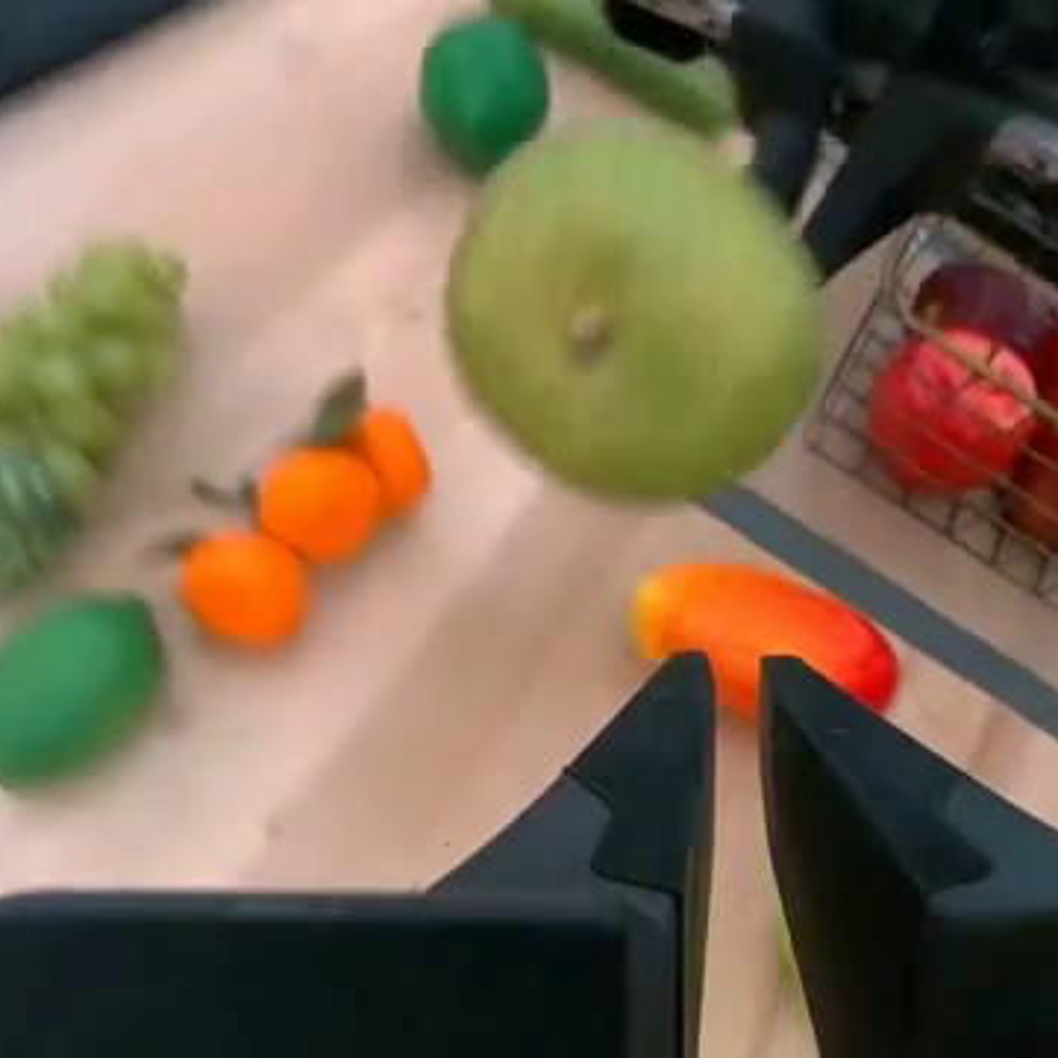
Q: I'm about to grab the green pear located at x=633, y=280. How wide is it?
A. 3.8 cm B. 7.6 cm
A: B
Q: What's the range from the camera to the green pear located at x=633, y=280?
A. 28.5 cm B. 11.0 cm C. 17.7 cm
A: C
